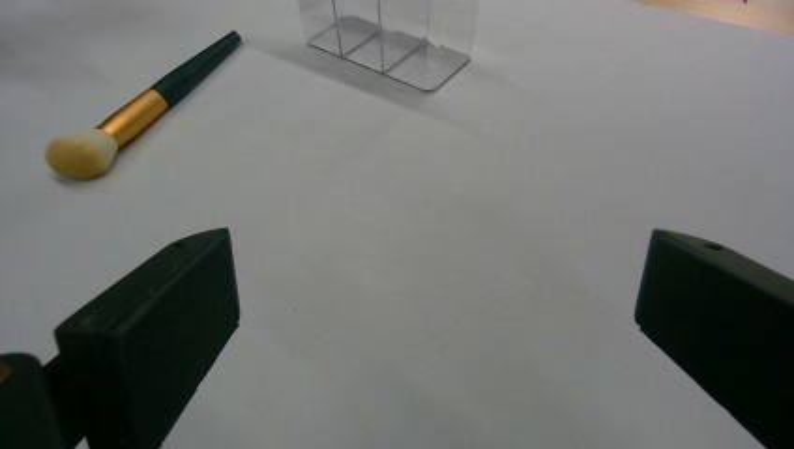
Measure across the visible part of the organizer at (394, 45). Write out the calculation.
Actual span ≈ 13.0 cm
Edge pixels: (309, 45), (470, 45)
Span in pixels = 470 - 309 = 161 px
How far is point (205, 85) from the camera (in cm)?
30.7
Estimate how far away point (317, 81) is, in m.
0.303
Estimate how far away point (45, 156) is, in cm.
24.0
